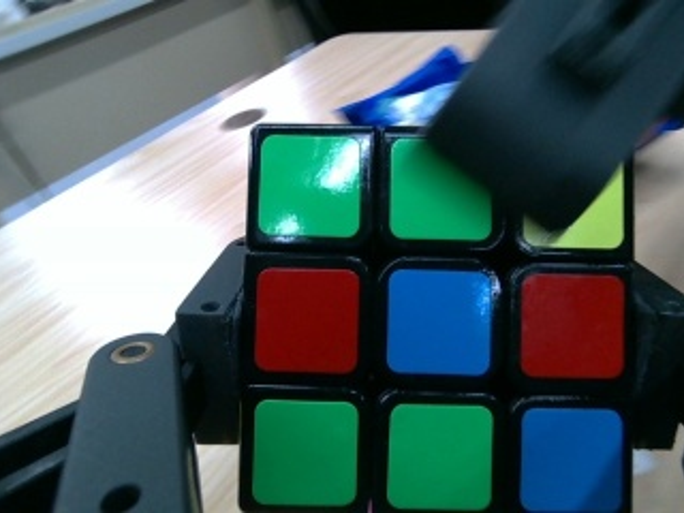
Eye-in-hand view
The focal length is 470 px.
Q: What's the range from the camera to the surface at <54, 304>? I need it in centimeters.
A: Around 31.5 cm.
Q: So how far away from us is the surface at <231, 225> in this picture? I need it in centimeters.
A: Around 33.3 cm.
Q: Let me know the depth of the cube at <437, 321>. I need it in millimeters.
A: Around 70 mm.
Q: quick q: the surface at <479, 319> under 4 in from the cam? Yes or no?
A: Yes.
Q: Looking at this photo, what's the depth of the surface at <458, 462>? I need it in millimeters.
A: Around 69 mm.
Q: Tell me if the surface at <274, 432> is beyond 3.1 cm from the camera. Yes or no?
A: Yes.
